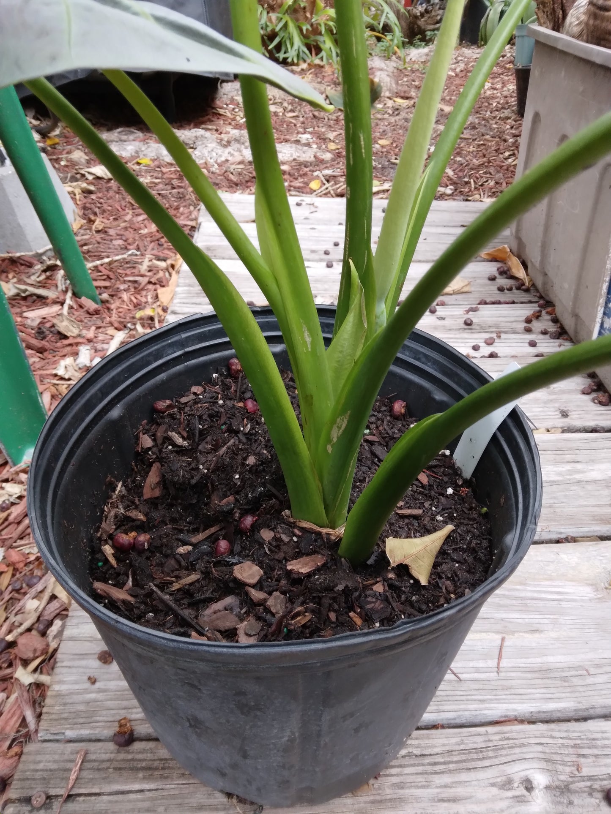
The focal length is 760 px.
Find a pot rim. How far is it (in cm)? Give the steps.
Pixel: (303, 644)
Opposite edges: (30, 522), (510, 575)
Span in pixels = √((510 - 30)² + (575 - 522)²) = 483 px
Physical span ≈ 23.0 cm
Depth = focal length × physical span / span in pixels = 760 × 23.0 / 483 = 36.2 cm
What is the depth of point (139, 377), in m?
0.548
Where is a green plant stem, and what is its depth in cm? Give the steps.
Pixel: (226, 313)
Opposite edges: (43, 79), (323, 522)
Span in pixels = √((323 - 43)² + (522 - 79)²) = 524 px
Physical span ≈ 27.6 cm
Depth = focal length × physical span / span in pixels = 760 × 27.6 / 524 = 40.0 cm
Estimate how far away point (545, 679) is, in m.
0.562
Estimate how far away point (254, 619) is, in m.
0.437
